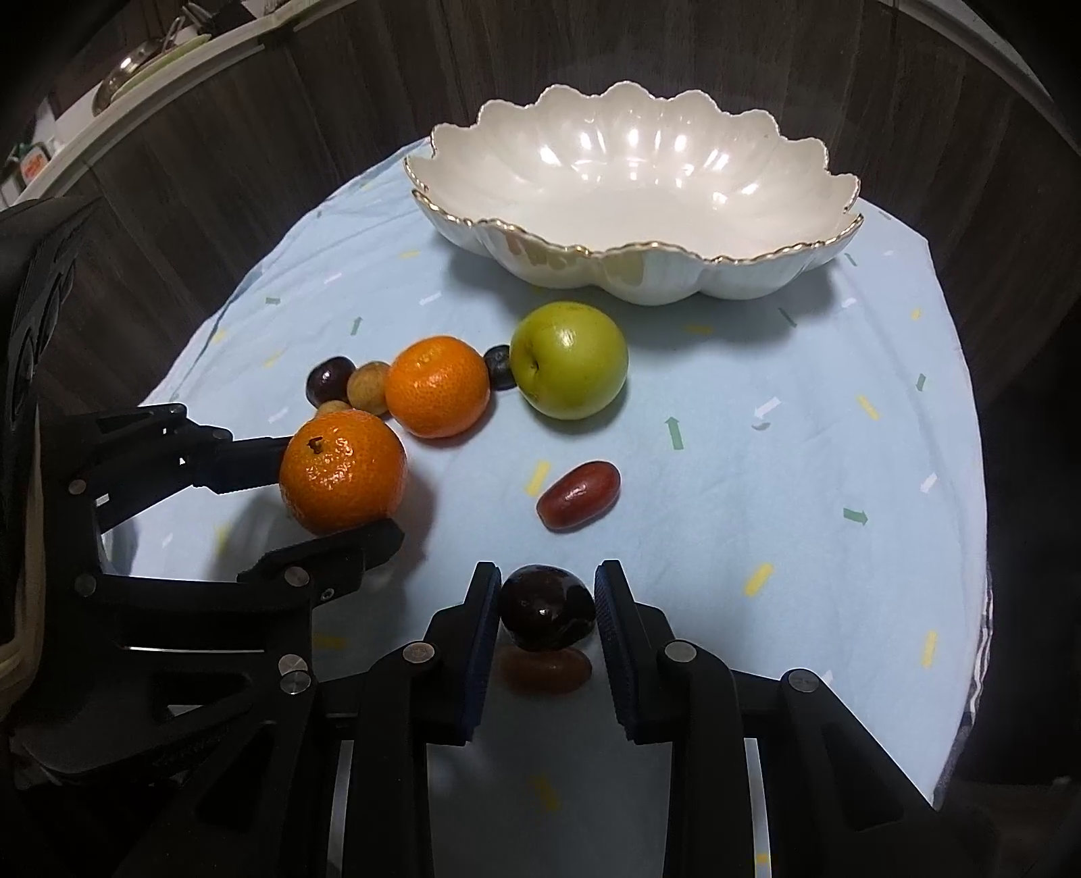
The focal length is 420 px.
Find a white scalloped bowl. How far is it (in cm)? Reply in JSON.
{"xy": [625, 190], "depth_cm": 26.1}
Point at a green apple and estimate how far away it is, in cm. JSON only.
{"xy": [568, 352], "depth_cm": 14.9}
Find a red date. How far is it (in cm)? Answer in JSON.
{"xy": [587, 492], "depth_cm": 14.9}
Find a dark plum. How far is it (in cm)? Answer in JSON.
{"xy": [546, 608], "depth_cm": 11.5}
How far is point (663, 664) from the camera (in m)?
0.073
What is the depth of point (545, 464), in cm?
17.1
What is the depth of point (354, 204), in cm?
30.0
